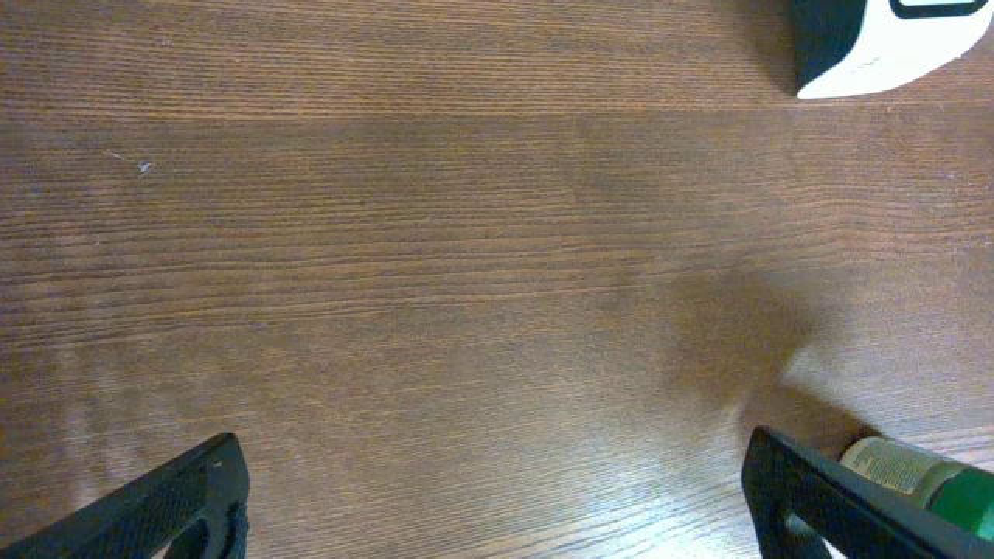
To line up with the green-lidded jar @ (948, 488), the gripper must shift right.
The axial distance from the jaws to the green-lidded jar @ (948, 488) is 12.8 cm.
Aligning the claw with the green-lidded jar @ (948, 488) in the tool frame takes 25.1 cm to the right and 15.3 cm down.
